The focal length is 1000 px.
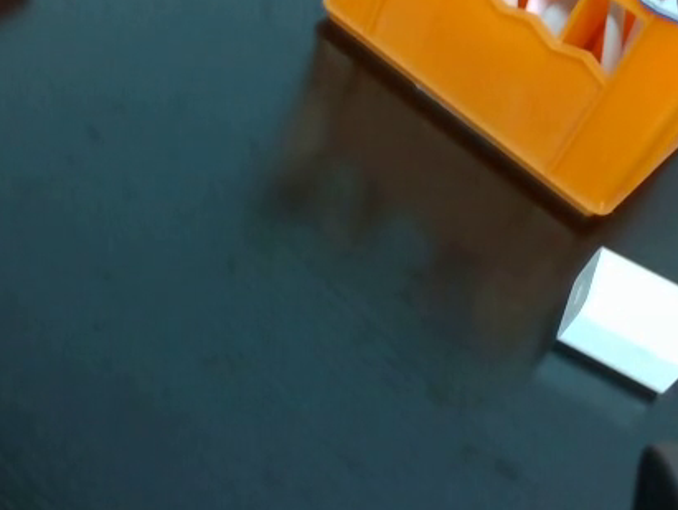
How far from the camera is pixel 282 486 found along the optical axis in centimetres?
37.4

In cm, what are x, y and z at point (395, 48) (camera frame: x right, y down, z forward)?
(3.1, -11.4, 55.2)

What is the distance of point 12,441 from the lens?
349 mm

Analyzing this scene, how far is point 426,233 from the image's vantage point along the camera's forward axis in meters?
0.488

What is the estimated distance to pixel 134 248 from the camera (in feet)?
1.383

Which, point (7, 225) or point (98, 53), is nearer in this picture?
point (7, 225)

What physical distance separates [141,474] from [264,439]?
5.0cm

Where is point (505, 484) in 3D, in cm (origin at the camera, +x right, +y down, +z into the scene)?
(6.7, 9.3, 40.9)

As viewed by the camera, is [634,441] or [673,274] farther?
[673,274]

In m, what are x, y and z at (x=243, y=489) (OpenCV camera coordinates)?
(-0.035, 0.086, 0.368)

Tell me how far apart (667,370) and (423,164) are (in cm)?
15.7

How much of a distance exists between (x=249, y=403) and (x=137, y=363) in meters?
0.046

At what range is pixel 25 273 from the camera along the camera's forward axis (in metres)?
0.395

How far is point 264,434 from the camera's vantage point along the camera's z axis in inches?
15.17

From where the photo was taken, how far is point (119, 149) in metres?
0.455

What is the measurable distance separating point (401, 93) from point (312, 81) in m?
0.052

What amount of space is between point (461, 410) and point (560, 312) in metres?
0.088

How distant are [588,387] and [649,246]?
0.115 m

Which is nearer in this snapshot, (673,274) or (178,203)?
(178,203)

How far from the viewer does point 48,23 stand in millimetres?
490

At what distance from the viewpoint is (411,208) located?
49.5 cm
